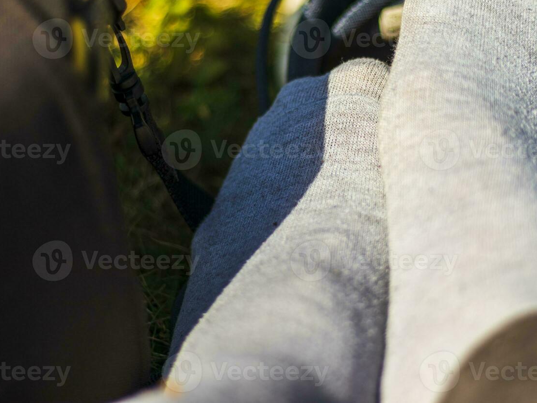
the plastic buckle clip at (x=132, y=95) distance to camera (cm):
33.4
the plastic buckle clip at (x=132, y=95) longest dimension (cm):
6.0
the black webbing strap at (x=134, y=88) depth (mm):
334
